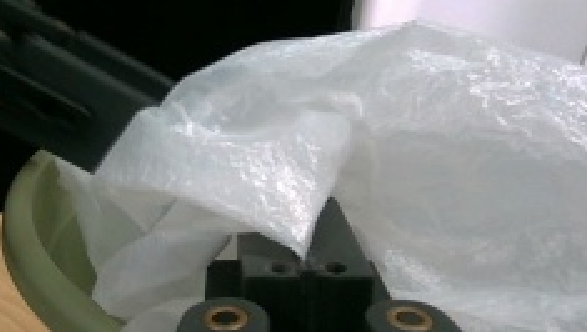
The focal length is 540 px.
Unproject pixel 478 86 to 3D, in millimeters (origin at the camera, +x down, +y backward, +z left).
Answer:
(-20, -145, -46)

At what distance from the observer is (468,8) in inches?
69.97

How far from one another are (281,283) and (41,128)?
0.095 meters

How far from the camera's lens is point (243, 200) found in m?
0.101

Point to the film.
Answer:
(286, 195)

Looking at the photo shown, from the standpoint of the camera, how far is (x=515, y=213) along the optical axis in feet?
0.443

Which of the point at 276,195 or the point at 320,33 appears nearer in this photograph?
the point at 276,195

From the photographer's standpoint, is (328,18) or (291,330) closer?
(291,330)

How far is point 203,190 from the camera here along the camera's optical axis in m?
0.103

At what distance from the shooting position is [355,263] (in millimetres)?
85

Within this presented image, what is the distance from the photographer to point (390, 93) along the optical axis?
0.140m

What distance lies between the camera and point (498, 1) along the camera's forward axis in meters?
1.731

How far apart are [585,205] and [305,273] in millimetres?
85

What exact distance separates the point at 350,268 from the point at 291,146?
0.037 m

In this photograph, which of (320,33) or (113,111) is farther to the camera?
(320,33)

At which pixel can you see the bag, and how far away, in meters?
[518, 185], 0.135 meters

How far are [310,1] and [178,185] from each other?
1496 millimetres

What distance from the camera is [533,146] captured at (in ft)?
0.449

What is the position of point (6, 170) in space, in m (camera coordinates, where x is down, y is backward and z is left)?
(0.010, -1.215, 0.678)
